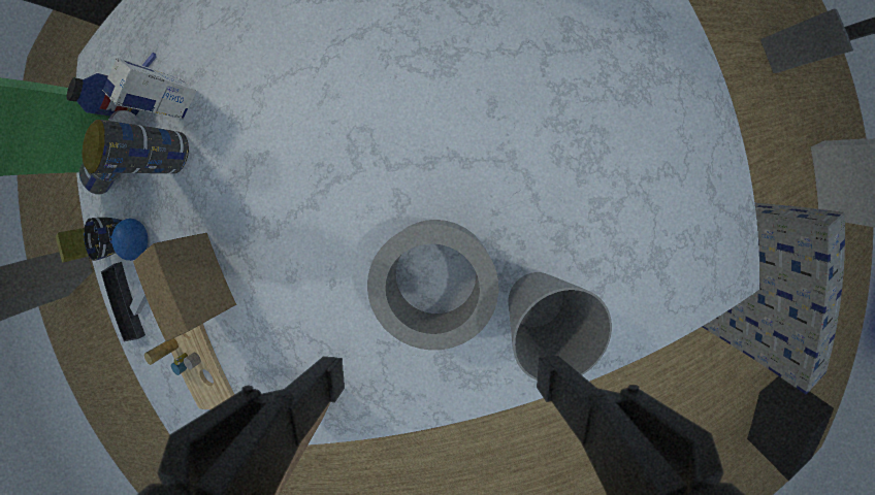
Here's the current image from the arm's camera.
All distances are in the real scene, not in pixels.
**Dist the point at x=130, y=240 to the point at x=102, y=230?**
0.06 m

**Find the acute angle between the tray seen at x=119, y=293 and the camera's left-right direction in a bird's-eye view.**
75 deg

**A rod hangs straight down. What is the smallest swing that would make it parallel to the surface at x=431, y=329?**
2 deg

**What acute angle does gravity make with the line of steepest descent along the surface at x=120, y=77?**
89 deg

